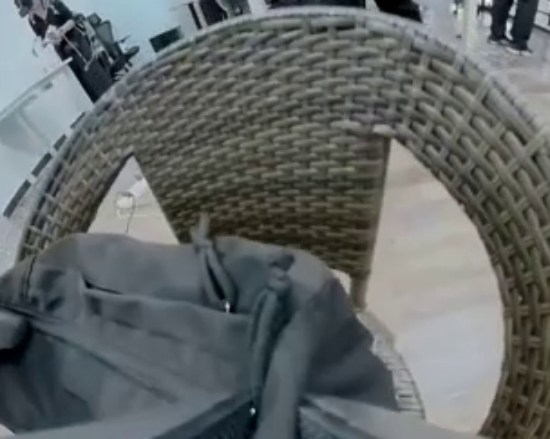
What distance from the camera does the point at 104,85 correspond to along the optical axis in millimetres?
2464

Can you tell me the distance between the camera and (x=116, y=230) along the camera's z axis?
4.169ft

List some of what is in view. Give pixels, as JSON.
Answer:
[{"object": "chair", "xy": [449, 82]}, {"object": "bag", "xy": [161, 318]}, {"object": "wicker backrest", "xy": [413, 102]}]

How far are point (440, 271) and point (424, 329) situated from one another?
0.193 meters

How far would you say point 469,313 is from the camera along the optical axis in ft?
2.056

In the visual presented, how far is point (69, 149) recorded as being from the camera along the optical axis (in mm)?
281

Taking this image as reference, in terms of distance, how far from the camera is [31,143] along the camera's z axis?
2332mm

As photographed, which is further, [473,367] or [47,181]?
[473,367]

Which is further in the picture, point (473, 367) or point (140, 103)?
point (473, 367)

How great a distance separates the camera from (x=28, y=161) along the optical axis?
2.265 m

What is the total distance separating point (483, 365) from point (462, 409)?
12.6cm

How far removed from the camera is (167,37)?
3.598 metres

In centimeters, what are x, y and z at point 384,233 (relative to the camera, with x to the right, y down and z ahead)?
(36.4, 4.3, 87.1)

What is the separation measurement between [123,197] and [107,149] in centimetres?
131.9

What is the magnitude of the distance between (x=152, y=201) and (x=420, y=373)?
135.1 cm

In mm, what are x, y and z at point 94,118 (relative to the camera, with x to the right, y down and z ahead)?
(-208, -123, 281)

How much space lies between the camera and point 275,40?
21.6 centimetres
